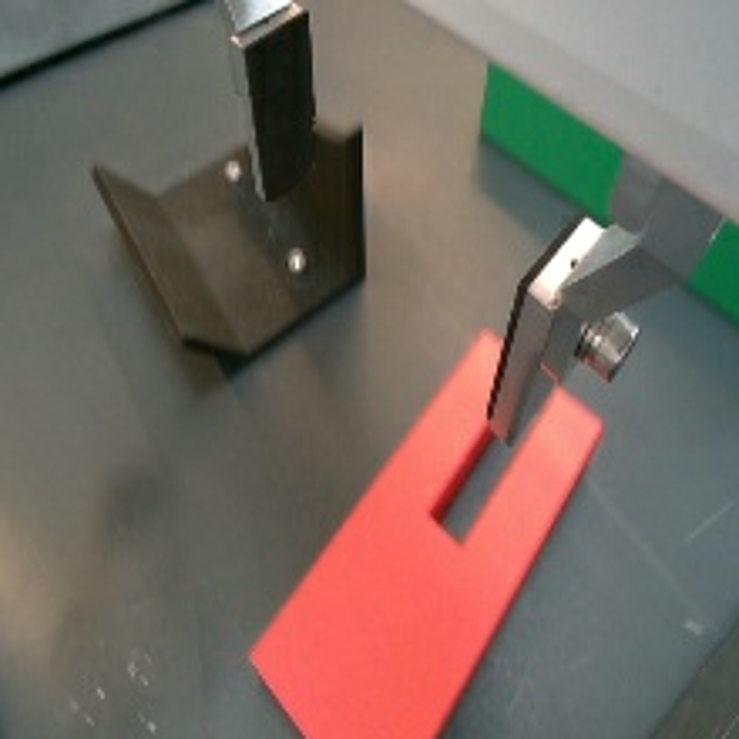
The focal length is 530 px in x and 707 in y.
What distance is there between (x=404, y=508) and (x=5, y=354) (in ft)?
0.751

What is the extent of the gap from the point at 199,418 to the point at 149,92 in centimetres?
23.3

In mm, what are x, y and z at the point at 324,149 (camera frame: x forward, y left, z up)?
(268, 23, 84)

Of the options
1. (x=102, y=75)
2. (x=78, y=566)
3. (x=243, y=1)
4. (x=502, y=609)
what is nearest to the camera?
(x=243, y=1)

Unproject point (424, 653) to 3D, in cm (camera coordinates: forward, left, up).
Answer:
(18.5, -2.0, -7.6)

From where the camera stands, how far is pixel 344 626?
19.0cm

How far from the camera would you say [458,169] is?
34.6 centimetres

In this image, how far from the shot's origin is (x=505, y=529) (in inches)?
8.13

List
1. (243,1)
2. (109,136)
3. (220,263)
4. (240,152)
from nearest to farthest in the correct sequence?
(243,1)
(220,263)
(240,152)
(109,136)

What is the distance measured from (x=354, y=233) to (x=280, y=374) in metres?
0.068

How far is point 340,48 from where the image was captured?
416mm

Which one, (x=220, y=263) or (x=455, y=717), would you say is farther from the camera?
(x=220, y=263)

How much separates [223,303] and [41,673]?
152 millimetres

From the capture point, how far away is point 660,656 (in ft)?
0.679

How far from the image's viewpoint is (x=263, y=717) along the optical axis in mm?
198

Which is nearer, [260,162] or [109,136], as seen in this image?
[260,162]

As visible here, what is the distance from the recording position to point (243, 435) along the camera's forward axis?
256 mm

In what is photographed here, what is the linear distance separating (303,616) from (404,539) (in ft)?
0.145

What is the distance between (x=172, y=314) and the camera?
0.241 metres

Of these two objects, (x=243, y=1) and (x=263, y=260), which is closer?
(x=243, y=1)

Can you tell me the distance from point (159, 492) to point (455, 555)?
13.7 cm

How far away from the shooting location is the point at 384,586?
197 mm

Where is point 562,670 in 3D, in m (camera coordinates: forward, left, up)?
(0.205, -0.076, -0.089)
